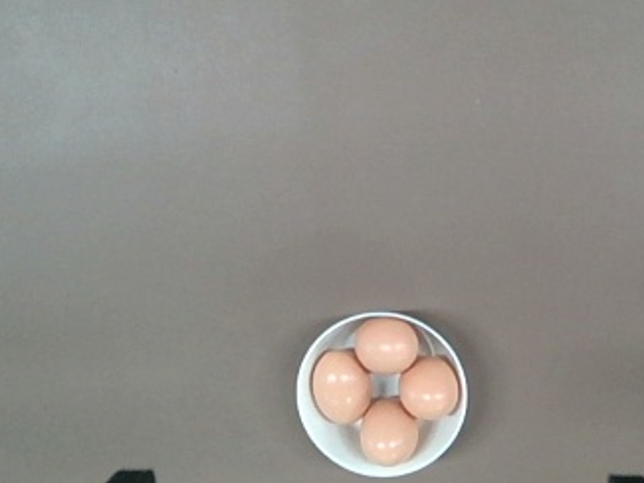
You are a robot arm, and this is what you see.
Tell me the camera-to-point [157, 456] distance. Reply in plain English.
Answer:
The camera is 62.3cm from point [157, 456].
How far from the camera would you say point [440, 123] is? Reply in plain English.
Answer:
Looks like 54.3cm.
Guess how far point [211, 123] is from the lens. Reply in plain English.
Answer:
57.4cm, roughly.
